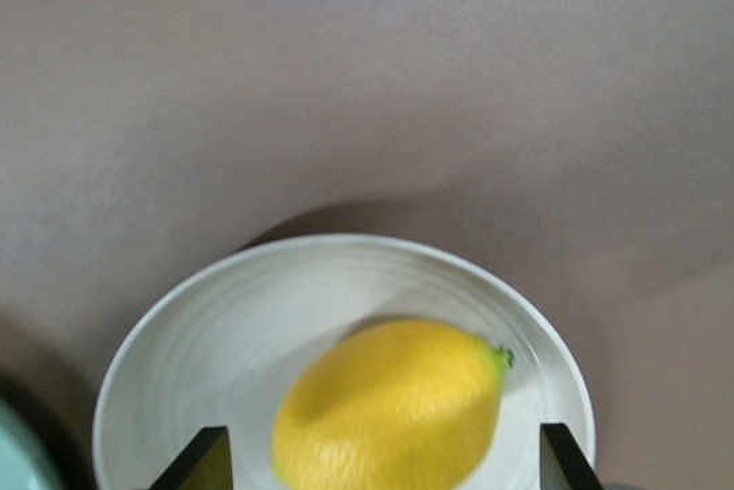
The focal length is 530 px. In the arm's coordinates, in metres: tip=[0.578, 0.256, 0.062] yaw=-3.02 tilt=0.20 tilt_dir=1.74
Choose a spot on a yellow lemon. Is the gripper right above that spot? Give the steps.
Yellow lemon: pixel (392, 422)
Going straight down, the gripper lands at: (387, 415)
Gap right in the image ≈ 0.002 m
Gap up in the image ≈ -0.003 m
Image right, in the arm's axes = (cos(yaw), sin(yaw)) = (cos(-3.02), sin(-3.02)) = (-0.993, -0.121)
Image up, in the arm's axes = (-sin(yaw), cos(yaw)) = (0.121, -0.993)
Move = gap right * image right + gap up * image up = 0.002 * (-0.993, -0.121) + (-0.003) * (0.121, -0.993) = (-0.002, 0.003) m
Target = tip + move = (0.578, 0.256) + (-0.002, 0.003) = (0.576, 0.259) m
Length of the move = sqrt((-0.002)^2 + 0.003^2) = 0.004 m
Lined up (within 0.02 m)? 0.004 < 0.02, so yes
